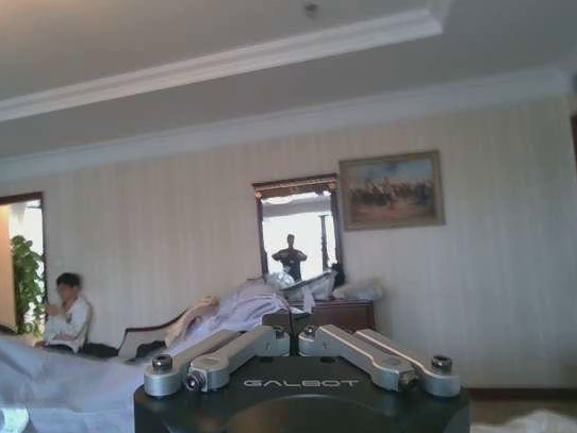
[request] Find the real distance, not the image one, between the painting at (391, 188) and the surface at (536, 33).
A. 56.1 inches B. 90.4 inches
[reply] A
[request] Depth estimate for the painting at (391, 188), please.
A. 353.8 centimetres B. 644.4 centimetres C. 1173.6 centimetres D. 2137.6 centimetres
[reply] A
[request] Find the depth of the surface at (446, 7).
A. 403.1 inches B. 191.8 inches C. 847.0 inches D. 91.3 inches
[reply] D
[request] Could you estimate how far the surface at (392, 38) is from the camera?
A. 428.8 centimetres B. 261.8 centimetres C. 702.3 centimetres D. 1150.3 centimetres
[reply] B
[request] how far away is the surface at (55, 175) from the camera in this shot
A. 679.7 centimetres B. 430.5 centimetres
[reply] B
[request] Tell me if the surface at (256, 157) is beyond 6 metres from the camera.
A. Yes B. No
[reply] B
